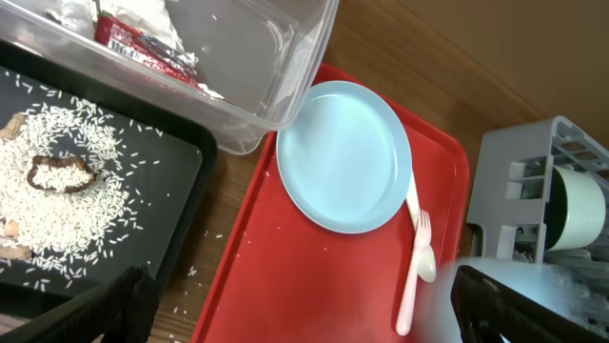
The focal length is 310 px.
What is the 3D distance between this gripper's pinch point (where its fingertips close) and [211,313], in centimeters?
24.7

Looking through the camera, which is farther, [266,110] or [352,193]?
[352,193]

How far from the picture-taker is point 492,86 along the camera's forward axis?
53.3 cm

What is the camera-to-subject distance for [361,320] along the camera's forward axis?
36.3 cm

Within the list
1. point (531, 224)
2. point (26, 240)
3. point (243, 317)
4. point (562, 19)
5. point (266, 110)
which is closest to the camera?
point (26, 240)

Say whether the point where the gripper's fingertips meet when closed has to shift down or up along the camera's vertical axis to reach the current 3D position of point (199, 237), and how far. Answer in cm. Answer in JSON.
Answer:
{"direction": "down", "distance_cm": 3.2}

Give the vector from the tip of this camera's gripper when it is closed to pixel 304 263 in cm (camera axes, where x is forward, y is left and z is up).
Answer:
(25.1, 0.1, -6.8)

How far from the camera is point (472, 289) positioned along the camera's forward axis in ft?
0.275

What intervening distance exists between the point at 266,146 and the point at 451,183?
0.282 meters

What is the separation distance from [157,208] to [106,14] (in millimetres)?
177

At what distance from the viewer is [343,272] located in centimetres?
36.3

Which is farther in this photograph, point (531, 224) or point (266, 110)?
point (531, 224)

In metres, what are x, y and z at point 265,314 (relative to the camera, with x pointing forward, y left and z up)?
(0.321, 0.042, -0.148)

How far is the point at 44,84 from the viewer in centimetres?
27.6

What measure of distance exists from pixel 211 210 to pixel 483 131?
445mm

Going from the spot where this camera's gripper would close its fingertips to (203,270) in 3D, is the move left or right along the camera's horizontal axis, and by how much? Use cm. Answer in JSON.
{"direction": "left", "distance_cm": 10.1}

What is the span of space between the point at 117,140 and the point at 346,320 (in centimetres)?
31.0

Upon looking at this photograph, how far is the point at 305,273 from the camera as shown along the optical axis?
1.133 ft

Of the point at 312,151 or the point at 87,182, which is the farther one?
the point at 312,151

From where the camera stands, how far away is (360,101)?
1.322 feet

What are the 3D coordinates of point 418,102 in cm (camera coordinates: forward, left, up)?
(45.6, -16.7, 10.4)

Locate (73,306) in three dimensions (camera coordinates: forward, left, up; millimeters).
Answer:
(66, 50, -29)

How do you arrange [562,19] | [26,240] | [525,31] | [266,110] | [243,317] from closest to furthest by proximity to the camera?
[26,240] < [243,317] < [266,110] < [562,19] < [525,31]

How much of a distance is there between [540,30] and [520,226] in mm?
285

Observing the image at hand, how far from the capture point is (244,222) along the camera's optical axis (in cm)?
32.7

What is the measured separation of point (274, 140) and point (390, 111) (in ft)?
0.531

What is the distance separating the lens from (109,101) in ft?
0.925
